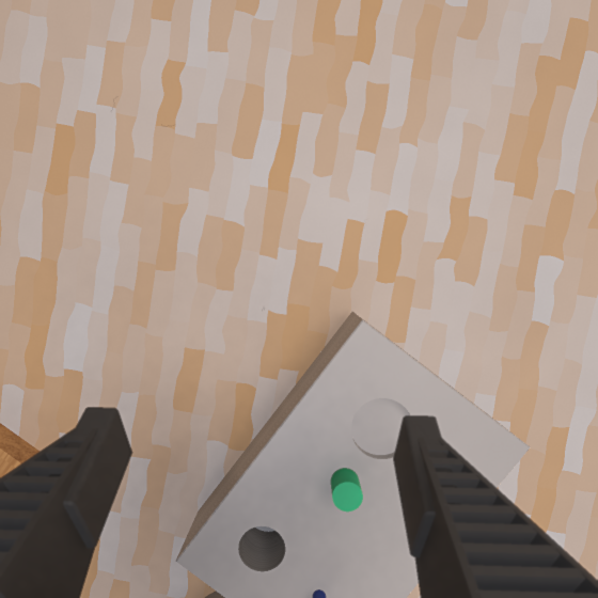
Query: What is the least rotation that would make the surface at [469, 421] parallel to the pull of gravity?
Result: 90°
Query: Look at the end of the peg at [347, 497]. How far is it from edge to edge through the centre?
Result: 0.5 inches
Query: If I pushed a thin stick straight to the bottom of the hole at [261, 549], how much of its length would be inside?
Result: 1.1 inches
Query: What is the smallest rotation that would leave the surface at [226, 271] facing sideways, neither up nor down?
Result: 90°
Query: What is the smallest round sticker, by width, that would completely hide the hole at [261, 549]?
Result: 0.8 inches
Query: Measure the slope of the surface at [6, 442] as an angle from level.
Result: 90°
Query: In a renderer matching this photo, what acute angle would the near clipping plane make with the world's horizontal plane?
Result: 4°
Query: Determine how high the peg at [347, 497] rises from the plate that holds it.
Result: 0.5 inches
